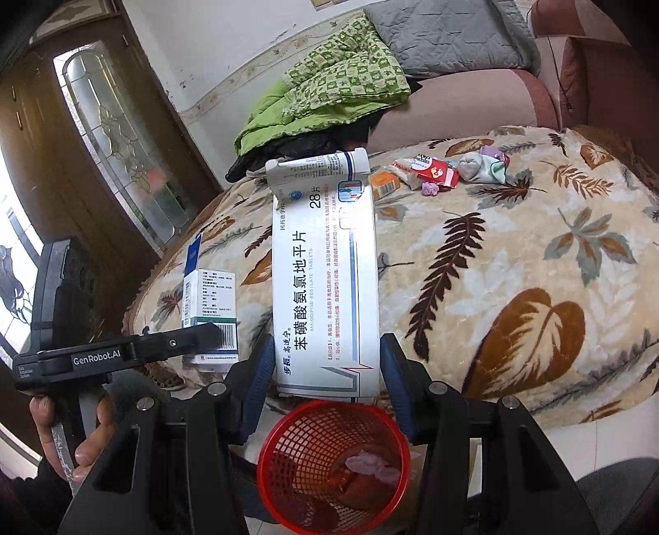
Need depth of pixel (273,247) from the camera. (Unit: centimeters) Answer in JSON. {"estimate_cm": 12.3}
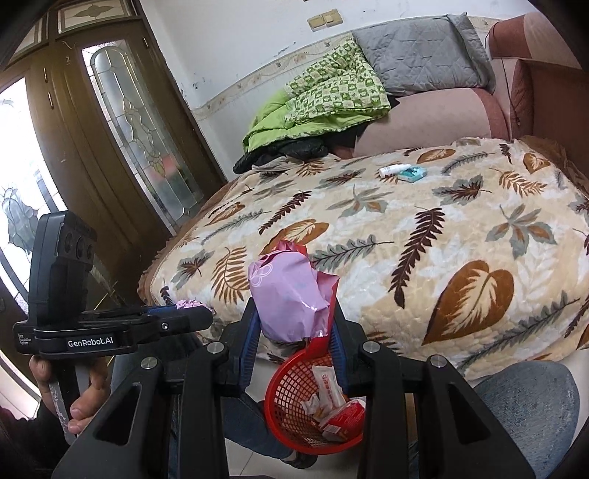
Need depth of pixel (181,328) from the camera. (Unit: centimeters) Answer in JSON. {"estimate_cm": 14.5}
